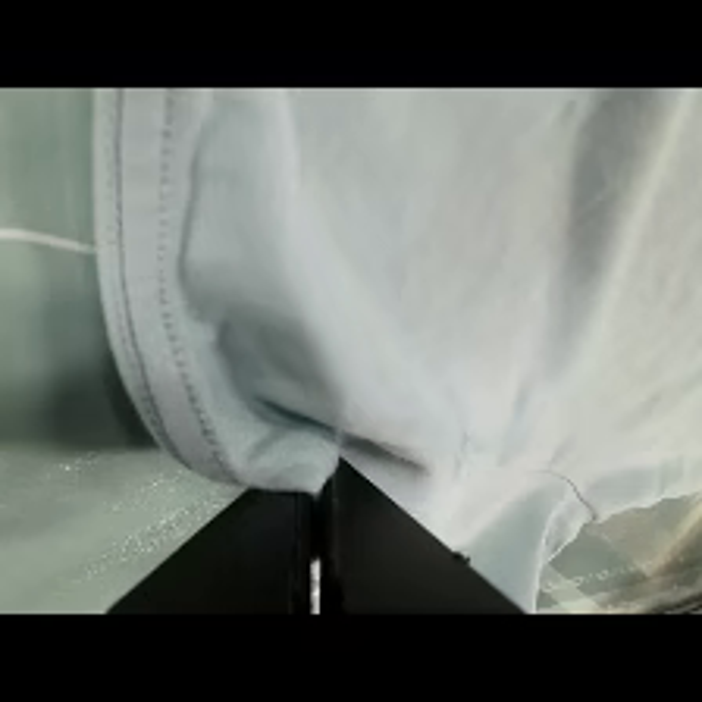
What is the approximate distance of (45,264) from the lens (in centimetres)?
10.4

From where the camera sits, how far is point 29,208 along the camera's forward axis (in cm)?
9.9

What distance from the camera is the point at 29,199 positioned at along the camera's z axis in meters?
0.098
